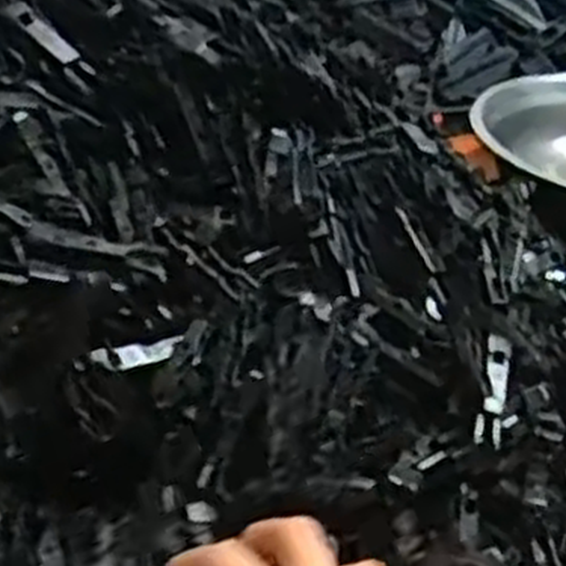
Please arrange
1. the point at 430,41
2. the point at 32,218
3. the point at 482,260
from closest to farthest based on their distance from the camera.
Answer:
the point at 32,218, the point at 482,260, the point at 430,41

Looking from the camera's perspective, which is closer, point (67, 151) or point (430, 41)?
point (67, 151)

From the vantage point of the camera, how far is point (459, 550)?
479 millimetres

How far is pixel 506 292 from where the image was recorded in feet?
1.810

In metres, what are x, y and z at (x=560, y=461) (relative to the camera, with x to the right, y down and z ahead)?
(0.133, 0.085, 0.520)

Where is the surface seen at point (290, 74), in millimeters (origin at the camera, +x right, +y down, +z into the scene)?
(4, -103, 550)

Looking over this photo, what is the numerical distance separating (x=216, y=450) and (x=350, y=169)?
0.153 meters

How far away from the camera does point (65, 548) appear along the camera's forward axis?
0.466 metres

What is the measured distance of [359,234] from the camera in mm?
532

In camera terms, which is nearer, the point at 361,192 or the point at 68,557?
the point at 68,557

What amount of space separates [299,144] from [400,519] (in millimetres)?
181

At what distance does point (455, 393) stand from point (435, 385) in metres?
0.015

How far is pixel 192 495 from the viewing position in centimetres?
47.7

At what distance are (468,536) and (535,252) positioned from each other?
223mm

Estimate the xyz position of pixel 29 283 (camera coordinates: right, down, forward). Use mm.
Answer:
(-99, 0, 441)

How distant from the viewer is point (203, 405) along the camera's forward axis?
480 millimetres

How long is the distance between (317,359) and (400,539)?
0.087 metres

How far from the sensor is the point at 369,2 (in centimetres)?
101.4

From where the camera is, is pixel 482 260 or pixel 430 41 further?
pixel 430 41

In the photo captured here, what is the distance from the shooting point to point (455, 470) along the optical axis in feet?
1.590

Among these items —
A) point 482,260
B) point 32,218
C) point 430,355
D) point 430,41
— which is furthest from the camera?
point 430,41

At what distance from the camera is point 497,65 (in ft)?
3.094

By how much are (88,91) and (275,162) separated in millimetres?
91
